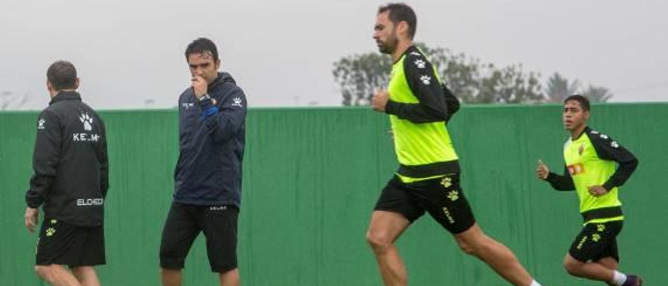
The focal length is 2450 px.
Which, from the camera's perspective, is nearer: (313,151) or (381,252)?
(381,252)

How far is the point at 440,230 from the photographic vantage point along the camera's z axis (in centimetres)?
2295

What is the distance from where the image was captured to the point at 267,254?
22656 millimetres

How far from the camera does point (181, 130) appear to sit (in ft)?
52.7

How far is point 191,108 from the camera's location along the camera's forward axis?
15.8 meters

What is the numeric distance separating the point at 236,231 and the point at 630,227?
774 centimetres

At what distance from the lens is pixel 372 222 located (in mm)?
14875

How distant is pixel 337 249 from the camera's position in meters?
22.8

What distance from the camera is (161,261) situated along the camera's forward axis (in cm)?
1616

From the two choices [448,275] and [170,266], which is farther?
[448,275]

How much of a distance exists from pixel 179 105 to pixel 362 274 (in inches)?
267

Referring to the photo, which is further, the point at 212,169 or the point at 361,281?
the point at 361,281

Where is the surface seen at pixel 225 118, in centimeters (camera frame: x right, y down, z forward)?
(-68, -16, 1536)

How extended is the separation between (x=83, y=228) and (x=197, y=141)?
93cm

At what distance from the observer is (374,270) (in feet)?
74.6

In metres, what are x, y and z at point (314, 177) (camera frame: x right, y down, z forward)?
(-0.18, 0.32, 22.89)

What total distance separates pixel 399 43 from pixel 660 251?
8669 mm

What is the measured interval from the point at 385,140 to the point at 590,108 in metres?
1.93

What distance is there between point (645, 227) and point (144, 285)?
472 centimetres

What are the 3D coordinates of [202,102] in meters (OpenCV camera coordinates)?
(-0.82, -0.25, 15.20)

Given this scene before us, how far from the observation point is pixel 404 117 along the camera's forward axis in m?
14.4
